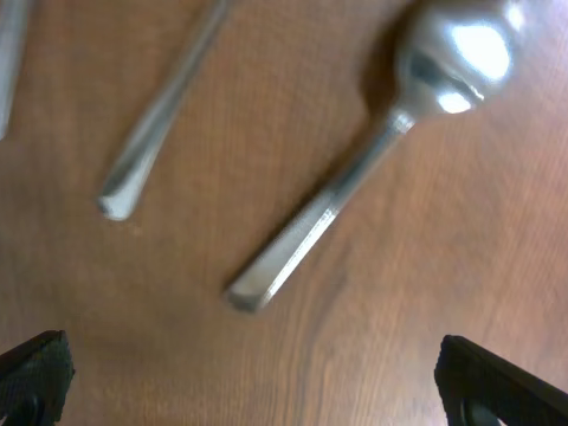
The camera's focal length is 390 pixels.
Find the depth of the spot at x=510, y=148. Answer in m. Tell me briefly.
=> The camera sees the spot at x=510, y=148 at a depth of 0.168 meters.
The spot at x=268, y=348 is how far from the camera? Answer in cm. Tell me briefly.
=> Measured from the camera, the spot at x=268, y=348 is 20.7 centimeters away.
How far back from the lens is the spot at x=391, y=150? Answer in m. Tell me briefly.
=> The spot at x=391, y=150 has a depth from the camera of 0.169 meters.
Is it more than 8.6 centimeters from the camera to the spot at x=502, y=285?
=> yes
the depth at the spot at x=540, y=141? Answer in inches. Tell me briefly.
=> Along the camera's viewing axis, the spot at x=540, y=141 is 6.6 inches out.
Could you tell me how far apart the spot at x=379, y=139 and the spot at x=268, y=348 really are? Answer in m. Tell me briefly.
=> Straight-line distance, the spot at x=379, y=139 to the spot at x=268, y=348: 0.122 meters.
